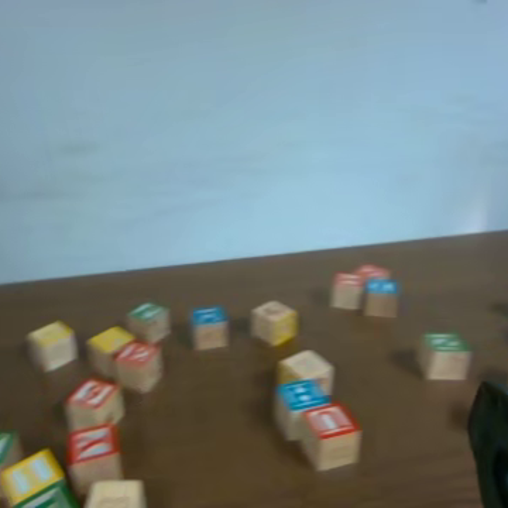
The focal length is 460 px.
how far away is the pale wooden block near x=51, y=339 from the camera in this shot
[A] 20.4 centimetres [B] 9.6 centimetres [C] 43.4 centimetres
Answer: C
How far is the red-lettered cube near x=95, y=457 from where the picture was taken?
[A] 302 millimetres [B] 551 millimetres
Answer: A
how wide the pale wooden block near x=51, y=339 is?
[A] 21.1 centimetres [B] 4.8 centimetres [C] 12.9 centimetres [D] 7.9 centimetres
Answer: B
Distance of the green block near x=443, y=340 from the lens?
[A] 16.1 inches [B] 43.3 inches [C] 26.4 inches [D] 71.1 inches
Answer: A
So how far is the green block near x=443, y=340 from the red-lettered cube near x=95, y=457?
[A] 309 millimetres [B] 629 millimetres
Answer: A
